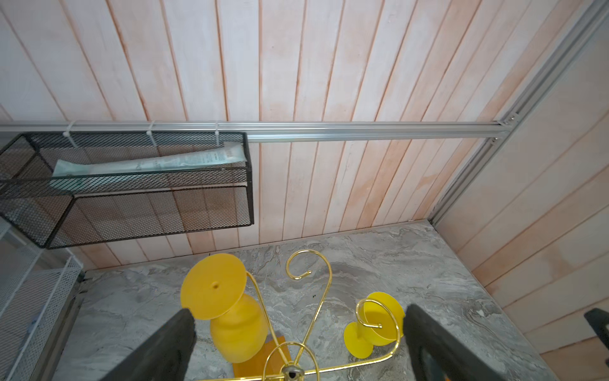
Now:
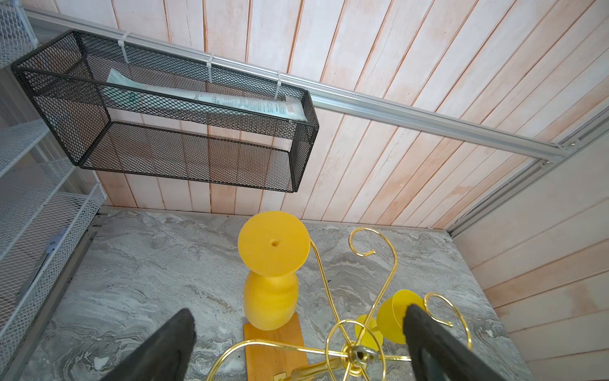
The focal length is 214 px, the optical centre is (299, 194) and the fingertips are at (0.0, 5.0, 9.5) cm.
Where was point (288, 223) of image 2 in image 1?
[225, 264]
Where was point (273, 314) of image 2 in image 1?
[240, 346]
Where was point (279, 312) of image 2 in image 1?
[246, 343]
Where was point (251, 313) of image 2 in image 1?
[221, 350]
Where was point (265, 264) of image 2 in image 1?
[204, 308]
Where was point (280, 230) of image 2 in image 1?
[218, 272]
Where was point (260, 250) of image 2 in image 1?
[202, 296]
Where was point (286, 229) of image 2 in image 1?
[224, 270]
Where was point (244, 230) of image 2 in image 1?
[187, 279]
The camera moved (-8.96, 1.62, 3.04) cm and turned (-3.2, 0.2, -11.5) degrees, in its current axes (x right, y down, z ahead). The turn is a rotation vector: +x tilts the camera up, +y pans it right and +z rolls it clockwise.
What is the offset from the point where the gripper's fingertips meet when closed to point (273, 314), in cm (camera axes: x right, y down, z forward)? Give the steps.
Same point in image 1: (240, 346)
Lens distortion: small
Corrected for the turn = (240, 346) rotated by (3.2, -0.2, 11.5) degrees = (214, 315)
Shift in x = 214 - 273 = -59 px
Pixels from centre = 214 - 299 = -85 px
Depth = (focal length · move right - pixels from centre · move ahead) / shift = (214 · (-8.96) - (-85) · 3.04) / (-59) = (-1917.44 - (-258.4)) / (-59) = -1659.04 / (-59) = 28.1 cm
Right of the camera ≈ -3.4 cm
Down from the camera ≈ 14.7 cm
Offset = (right, down, depth) - fingertips = (-3.4, 14.7, 28.1) - (0.0, 5.0, 9.5) = (-3.4, 9.7, 18.6) cm
Between the fingers? no
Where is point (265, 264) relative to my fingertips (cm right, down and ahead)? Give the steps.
Same point in image 1: (204, 308)
Lens distortion: small
Corrected for the turn = (204, 308) rotated by (3.2, -0.2, 11.5) degrees = (186, 273)
Shift in x = 186 - 265 = -79 px
Pixels from centre = 186 - 299 = -113 px
Depth = (focal length · move right - pixels from centre · move ahead) / shift = (214 · (-8.96) - (-113) · 3.04) / (-79) = (-1917.44 - (-343.52)) / (-79) = -1573.92 / (-79) = 19.9 cm
Right of the camera ≈ -3.2 cm
Down from the camera ≈ 6.1 cm
Offset = (right, down, depth) - fingertips = (-3.2, 6.1, 19.9) - (0.0, 5.0, 9.5) = (-3.2, 1.1, 10.4) cm
Between the fingers? no
